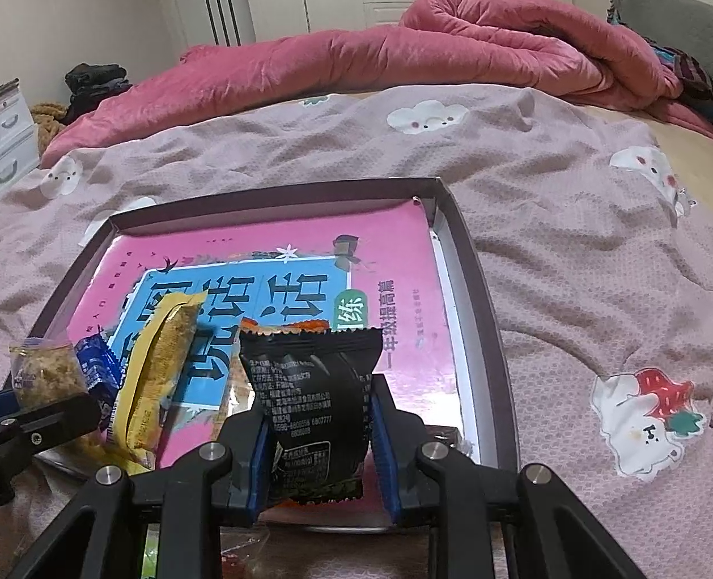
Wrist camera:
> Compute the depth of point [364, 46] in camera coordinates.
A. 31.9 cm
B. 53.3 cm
B
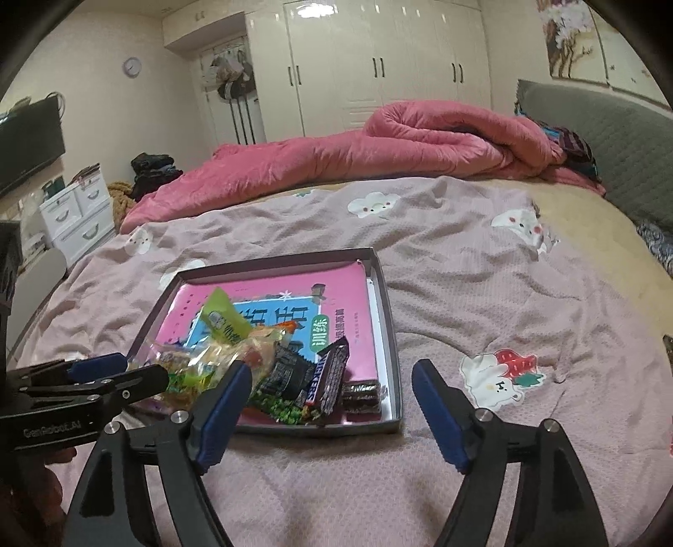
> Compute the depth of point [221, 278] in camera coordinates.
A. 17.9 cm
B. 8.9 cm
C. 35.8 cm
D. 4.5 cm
C
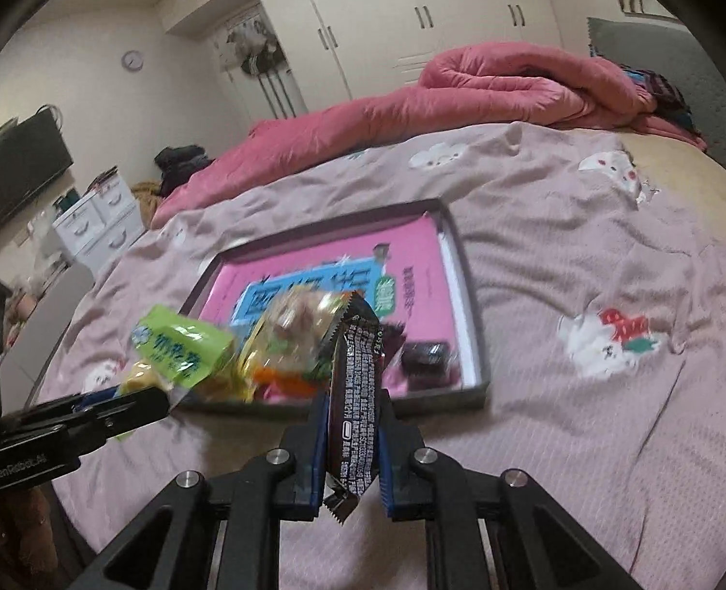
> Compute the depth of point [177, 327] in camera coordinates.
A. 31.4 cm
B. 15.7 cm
B
